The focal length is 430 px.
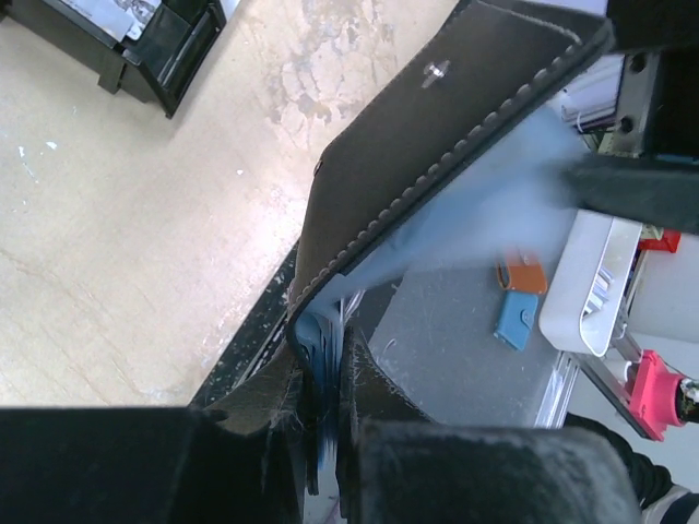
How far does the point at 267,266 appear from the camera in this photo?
46.6cm

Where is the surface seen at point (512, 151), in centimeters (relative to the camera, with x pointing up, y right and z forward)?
(3.0, 4.1, 11.0)

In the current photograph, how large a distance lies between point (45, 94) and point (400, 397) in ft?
1.367

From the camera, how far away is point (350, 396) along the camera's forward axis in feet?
0.283

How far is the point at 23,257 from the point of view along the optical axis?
341mm

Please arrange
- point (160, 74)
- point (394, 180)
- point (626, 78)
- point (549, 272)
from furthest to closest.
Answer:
point (549, 272)
point (160, 74)
point (626, 78)
point (394, 180)

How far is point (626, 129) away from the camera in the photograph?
15.0 cm

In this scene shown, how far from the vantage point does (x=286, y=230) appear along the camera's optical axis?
18.96 inches

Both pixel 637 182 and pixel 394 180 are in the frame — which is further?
pixel 637 182

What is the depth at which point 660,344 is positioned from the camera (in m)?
2.426

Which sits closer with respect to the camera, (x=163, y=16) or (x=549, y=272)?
(x=163, y=16)

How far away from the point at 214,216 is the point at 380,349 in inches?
10.29

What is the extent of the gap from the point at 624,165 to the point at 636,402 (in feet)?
3.288

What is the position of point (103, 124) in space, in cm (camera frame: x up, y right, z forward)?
(12.6, -22.6, 37.8)

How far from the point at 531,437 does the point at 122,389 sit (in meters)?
0.424

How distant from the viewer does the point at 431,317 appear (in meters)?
0.600

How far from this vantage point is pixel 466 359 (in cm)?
64.0
